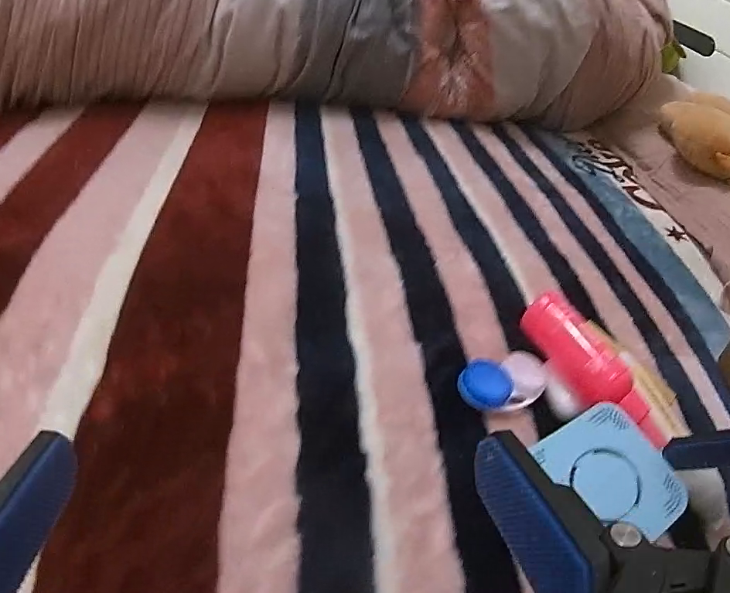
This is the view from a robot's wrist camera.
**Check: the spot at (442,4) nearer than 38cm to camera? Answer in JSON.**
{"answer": false}

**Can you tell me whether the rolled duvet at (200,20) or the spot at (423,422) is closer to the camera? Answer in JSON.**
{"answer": "spot at (423,422)"}

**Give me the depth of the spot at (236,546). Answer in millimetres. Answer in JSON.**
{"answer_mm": 170}

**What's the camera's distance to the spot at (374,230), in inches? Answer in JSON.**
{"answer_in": 14.7}

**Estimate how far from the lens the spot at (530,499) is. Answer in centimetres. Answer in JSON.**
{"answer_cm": 8.9}

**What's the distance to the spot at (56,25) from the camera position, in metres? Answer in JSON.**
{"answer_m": 0.369}

